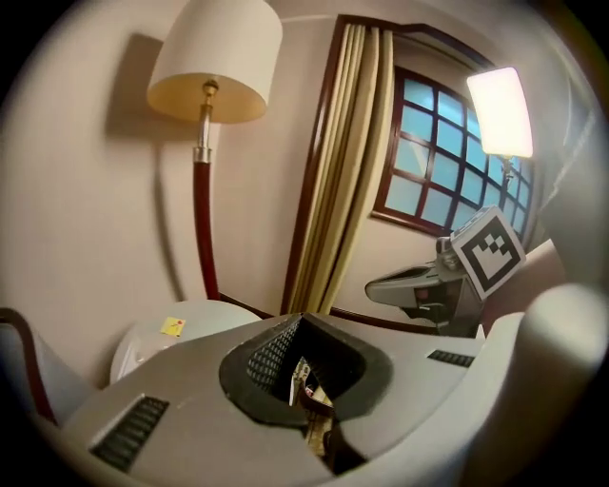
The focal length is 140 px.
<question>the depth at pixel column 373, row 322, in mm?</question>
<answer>1101 mm</answer>
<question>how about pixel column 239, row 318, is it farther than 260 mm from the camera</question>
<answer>Yes</answer>
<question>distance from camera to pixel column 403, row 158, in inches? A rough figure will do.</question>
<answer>29 in</answer>
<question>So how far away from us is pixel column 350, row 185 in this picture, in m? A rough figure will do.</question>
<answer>0.62 m</answer>
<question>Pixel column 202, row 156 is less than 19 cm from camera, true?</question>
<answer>No</answer>
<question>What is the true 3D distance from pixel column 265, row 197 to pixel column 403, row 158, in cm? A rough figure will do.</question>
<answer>91 cm</answer>
